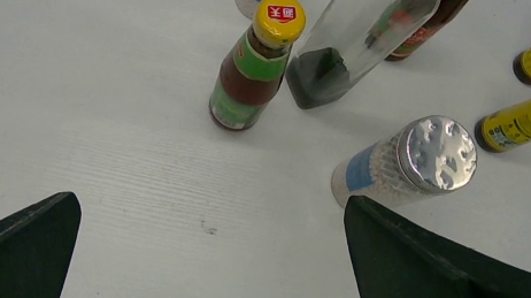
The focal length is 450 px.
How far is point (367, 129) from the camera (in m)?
0.477
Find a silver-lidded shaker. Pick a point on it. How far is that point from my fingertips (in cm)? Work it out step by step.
Where the fingertips would meet: pixel (212, 202), depth ≈ 14.9 cm
Silver-lidded shaker: pixel (429, 160), depth ≈ 31.6 cm
Forward = object depth − fingertip depth = 31.6 − 14.9 = 16.7 cm
Right of the fingertips ≈ 14.7 cm
Down from the fingertips ≈ -1.0 cm
Straight-line distance = √(forward² + right² + down²) = √(16.7² + 14.7² + (-1.0)²) = 22.3 cm
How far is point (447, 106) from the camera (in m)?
0.499
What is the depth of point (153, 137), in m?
0.442
